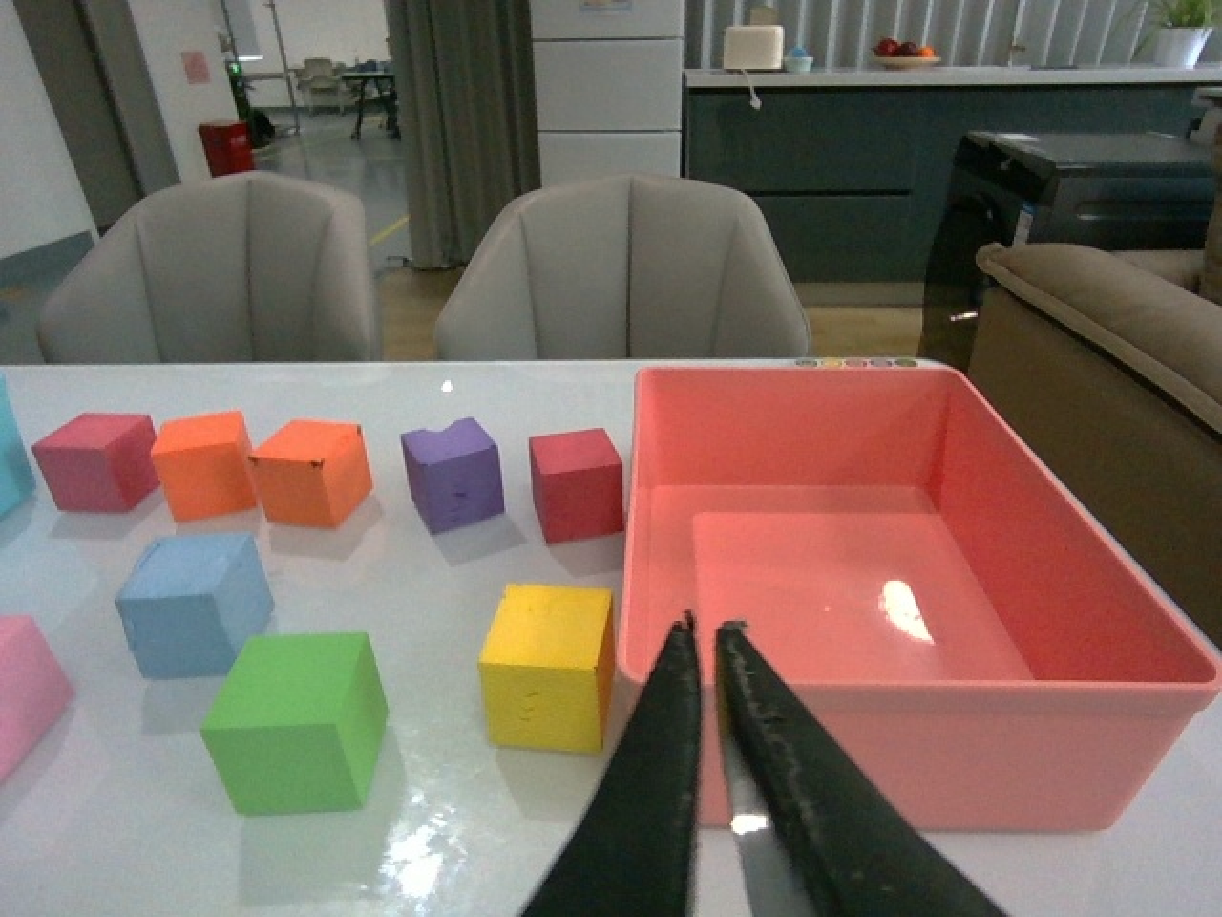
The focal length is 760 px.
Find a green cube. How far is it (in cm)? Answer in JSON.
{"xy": [294, 725], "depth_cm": 34.3}
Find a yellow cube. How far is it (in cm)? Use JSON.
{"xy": [548, 648], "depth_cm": 38.0}
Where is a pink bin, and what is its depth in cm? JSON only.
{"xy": [974, 639], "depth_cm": 47.0}
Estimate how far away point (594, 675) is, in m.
0.371
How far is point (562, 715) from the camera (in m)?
0.389
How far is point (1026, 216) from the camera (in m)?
1.736
